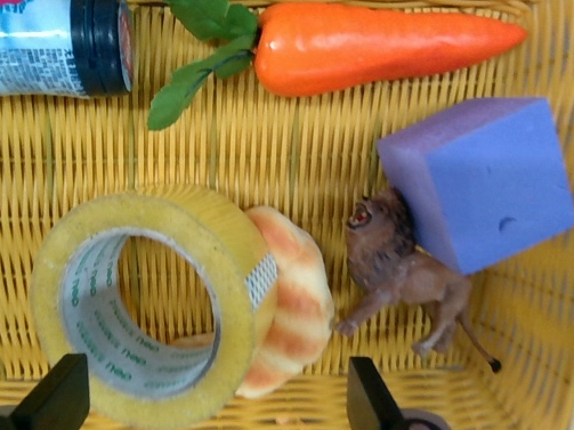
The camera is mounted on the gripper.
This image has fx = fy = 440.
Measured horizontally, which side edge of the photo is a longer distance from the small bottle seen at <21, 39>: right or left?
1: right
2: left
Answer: 1
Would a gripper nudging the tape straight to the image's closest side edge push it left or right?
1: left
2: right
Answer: 1
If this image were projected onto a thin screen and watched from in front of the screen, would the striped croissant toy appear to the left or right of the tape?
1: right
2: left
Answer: 1
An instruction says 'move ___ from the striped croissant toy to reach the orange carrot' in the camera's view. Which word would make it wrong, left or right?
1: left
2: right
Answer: 1
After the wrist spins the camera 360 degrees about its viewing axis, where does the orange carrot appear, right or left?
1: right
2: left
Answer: 1
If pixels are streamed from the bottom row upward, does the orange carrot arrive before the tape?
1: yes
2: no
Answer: 2
